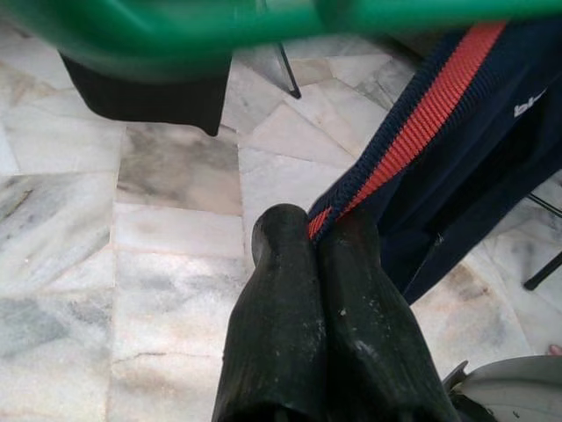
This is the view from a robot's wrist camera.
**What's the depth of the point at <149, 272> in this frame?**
78.2 centimetres.

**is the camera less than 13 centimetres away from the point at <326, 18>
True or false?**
True.

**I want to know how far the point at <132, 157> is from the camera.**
93.0 centimetres.

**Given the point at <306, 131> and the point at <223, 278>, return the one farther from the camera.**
The point at <306, 131>.

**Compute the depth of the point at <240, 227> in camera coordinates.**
87.2 centimetres.

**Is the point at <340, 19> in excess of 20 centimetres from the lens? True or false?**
False.

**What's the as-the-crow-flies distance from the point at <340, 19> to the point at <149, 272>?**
78.4 centimetres.

